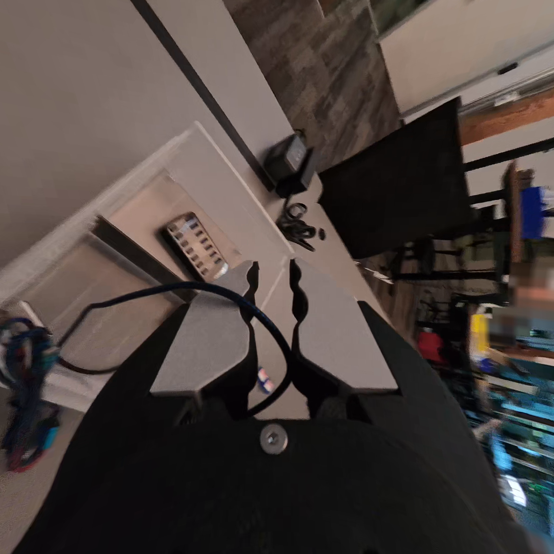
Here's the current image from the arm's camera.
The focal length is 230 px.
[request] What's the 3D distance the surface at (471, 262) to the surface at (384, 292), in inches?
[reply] ~120.7 inches
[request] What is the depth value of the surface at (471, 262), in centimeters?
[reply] I'd estimate 453.5 centimeters.
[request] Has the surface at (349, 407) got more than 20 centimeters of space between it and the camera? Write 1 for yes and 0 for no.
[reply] 0
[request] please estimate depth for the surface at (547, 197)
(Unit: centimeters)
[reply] 150.8 centimeters or so.
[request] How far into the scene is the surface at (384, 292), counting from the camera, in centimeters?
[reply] Its depth is about 280.9 centimeters.
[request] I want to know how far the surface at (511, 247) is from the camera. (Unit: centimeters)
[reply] It's 170.1 centimeters away.
